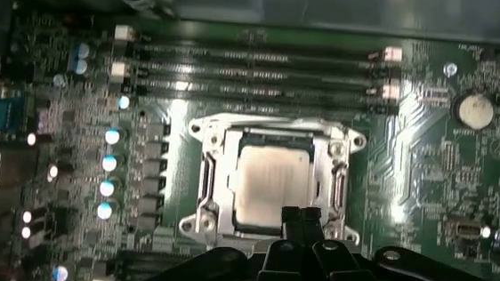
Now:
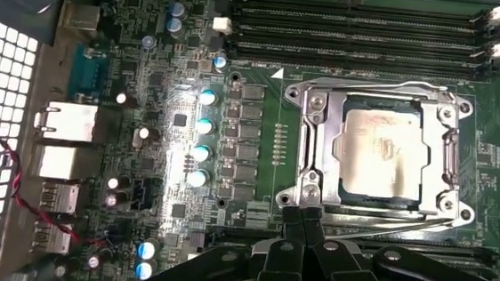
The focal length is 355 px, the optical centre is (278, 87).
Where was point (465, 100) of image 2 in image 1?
[359, 134]
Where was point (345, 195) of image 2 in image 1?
[238, 224]
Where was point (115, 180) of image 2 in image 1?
[29, 214]
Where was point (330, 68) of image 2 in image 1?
[231, 104]
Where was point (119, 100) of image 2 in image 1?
[30, 141]
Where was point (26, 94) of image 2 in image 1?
out of view
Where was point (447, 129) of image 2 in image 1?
[336, 164]
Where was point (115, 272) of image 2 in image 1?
out of view
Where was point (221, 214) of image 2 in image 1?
[130, 239]
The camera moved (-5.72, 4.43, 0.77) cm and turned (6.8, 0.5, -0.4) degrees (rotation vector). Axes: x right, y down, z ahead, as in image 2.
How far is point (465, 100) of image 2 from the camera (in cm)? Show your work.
In image 1: (359, 134)
Lens distortion: small
With the camera's turn undone = (359, 134) rotated by (-6.8, -0.5, 0.4) degrees = (357, 178)
Parallax in x = 357 - 465 = -108 px
Pixels from centre = 357 - 278 = 79 px
Depth = (focal length * move right - pixels from centre * move ahead) / parallax = (355 * (-5.72) - 79 * 0.77) / (-108) = (-2030.6 - 60.83) / (-108) = -2091.43 / (-108) = 19.4 cm
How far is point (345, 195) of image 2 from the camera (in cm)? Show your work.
In image 1: (238, 224)
Lens distortion: small
With the camera's turn undone = (238, 224) rotated by (-6.8, -0.5, 0.4) degrees = (231, 275)
Parallax in x = 231 - 345 = -114 px
Pixels from centre = 231 - 278 = -47 px
Depth = (focal length * move right - pixels from centre * move ahead) / parallax = (355 * (-5.72) - (-47) * 0.77) / (-114) = (-2030.6 - (-36.19)) / (-114) = -1994.41 / (-114) = 17.5 cm
